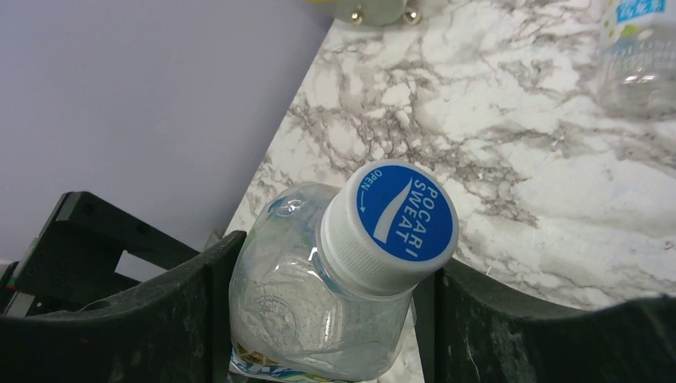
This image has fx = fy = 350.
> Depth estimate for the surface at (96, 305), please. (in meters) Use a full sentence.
From where the picture was taken, the surface at (96, 305) is about 0.077 meters away.
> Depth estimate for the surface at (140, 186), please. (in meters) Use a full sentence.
From where the picture was taken, the surface at (140, 186) is about 0.694 meters away.
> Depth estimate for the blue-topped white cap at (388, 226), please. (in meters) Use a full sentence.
From where the picture was taken, the blue-topped white cap at (388, 226) is about 0.085 meters away.
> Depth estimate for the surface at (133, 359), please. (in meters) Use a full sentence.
From where the picture was taken, the surface at (133, 359) is about 0.061 meters away.
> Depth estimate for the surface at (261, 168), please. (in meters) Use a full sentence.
From where the picture was taken, the surface at (261, 168) is about 0.767 meters away.
